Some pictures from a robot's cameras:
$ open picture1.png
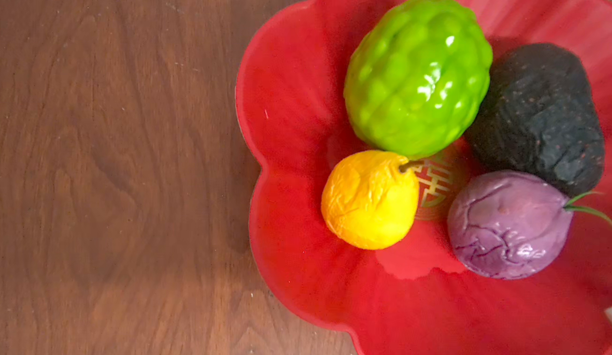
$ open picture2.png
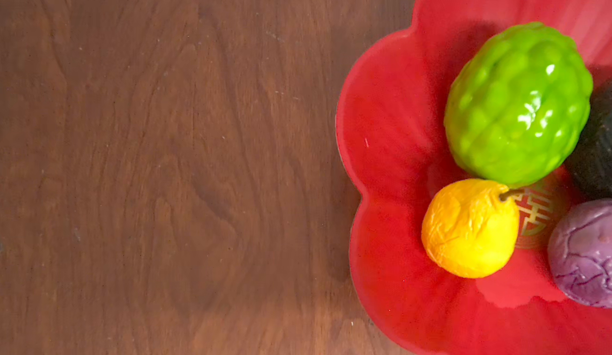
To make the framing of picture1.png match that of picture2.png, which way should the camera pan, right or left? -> left
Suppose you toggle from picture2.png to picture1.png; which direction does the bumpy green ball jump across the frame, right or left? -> left
